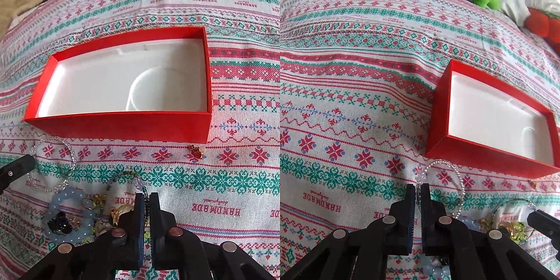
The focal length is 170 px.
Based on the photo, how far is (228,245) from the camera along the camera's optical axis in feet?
0.198

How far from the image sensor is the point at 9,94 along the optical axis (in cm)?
28.6

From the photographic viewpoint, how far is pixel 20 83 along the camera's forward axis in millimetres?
283

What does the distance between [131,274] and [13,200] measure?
20.0 centimetres

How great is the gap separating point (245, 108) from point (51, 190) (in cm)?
23.2

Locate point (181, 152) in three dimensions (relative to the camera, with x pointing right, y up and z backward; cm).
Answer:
(3.7, -1.1, -15.1)

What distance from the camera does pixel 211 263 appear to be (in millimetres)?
58

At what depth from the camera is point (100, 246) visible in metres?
0.065

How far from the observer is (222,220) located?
118 millimetres

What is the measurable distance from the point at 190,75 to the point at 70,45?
0.748ft

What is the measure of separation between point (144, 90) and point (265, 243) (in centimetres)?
17.5

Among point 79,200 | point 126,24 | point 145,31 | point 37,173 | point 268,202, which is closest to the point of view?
point 268,202

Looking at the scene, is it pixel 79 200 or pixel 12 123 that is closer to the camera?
pixel 79 200

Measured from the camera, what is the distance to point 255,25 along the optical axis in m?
0.171

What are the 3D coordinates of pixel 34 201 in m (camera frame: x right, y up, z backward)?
(-0.137, -0.075, -0.182)

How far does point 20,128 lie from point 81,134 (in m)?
0.124

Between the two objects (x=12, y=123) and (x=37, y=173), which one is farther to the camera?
(x=12, y=123)

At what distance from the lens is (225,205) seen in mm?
121

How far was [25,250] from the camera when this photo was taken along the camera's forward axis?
0.523 feet

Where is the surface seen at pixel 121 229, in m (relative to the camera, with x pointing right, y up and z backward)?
(-0.010, -0.044, -0.078)

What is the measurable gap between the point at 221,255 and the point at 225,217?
0.233 ft

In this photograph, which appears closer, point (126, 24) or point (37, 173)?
point (37, 173)

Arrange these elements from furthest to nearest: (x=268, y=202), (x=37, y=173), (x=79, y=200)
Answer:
(x=37, y=173) > (x=79, y=200) > (x=268, y=202)
